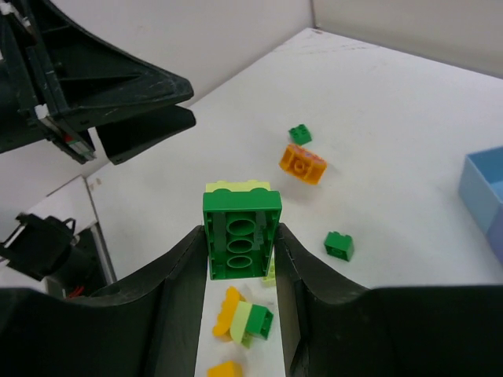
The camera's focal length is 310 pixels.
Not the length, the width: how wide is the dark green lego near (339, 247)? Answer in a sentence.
From the image, the width of the dark green lego near (339, 247) is estimated at 38 millimetres.
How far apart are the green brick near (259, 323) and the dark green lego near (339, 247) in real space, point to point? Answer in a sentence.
The 3D distance between the green brick near (259, 323) and the dark green lego near (339, 247) comes to 134 millimetres.
